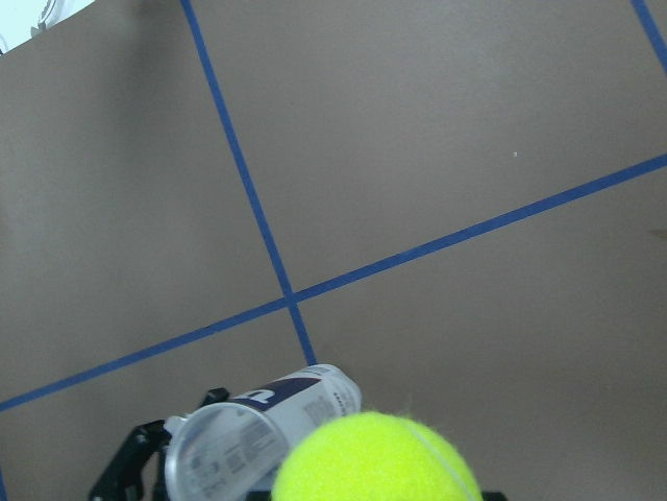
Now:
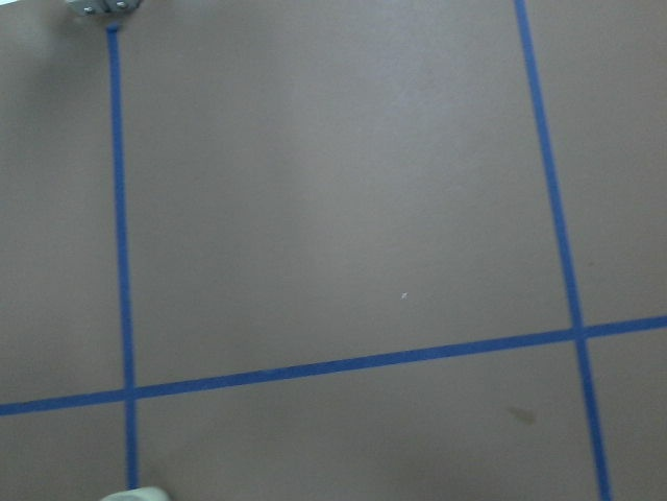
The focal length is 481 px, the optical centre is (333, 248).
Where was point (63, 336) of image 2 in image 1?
[222, 267]
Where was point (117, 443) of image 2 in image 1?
[291, 341]
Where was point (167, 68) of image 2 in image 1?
[238, 10]
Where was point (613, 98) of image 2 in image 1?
out of view
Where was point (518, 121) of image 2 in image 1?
out of view
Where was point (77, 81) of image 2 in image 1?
[168, 51]
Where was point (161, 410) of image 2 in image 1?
[319, 306]
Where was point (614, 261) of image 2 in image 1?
out of view
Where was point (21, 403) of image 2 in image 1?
[206, 328]
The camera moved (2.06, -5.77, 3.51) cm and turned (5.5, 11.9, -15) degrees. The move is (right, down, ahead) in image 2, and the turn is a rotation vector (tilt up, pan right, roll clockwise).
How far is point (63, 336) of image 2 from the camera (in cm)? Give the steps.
Match in image 1: (222, 267)
Lens distortion: small
With the camera's turn undone = (222, 267) rotated by (-5.5, -11.9, 15) degrees = (102, 271)
Shift in y = 271 − 336 = -65 px
Pixels from centre = 271 − 248 = 23 px
Depth = (focal length × move down − pixels from centre × move ahead) ÷ shift = (481 × (-5.77) − 23 × 3.51) ÷ (-65) = (-2775.37 − 80.73) ÷ (-65) = -2856.1 ÷ (-65) = 43.9 cm
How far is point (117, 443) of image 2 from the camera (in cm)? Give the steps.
Match in image 1: (291, 341)
Lens distortion: small
With the camera's turn undone = (291, 341) rotated by (-5.5, -11.9, 15) degrees = (155, 366)
Shift in y = 366 − 443 = -77 px
Pixels from centre = 366 − 248 = 118 px
Depth = (focal length × move down − pixels from centre × move ahead) ÷ shift = (481 × (-5.77) − 118 × 3.51) ÷ (-77) = (-2775.37 − 414.18) ÷ (-77) = -3189.55 ÷ (-77) = 41.4 cm
